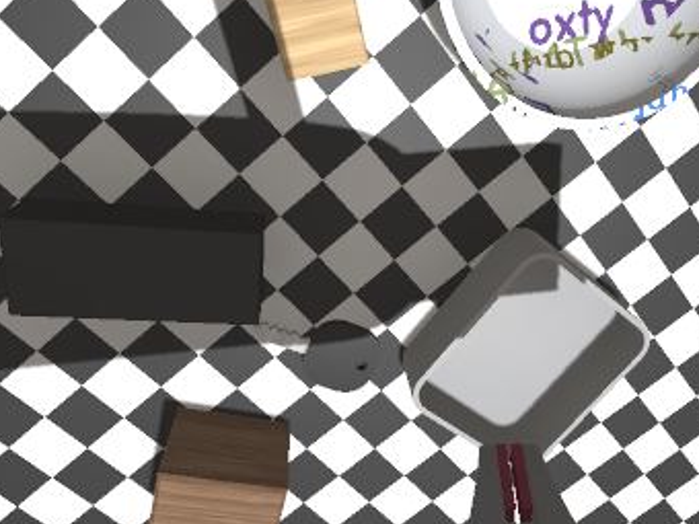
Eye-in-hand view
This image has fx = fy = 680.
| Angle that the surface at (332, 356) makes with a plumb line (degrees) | 90 degrees |
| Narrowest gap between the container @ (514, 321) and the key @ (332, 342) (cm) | 1 cm |
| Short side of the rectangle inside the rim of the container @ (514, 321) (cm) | 6 cm |
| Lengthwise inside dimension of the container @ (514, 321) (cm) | 7 cm |
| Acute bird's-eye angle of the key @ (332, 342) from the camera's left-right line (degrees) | 24 degrees |
